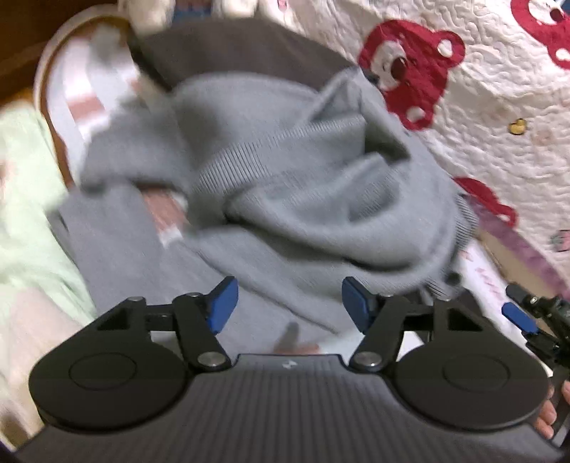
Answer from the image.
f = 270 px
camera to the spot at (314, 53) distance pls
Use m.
0.364 m
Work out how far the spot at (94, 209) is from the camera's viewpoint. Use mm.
222 mm
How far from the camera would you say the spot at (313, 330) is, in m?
0.228 m
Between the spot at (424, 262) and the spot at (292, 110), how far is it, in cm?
23.2 cm
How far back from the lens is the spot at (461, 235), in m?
0.354 m
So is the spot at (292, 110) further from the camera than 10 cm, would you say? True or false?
True
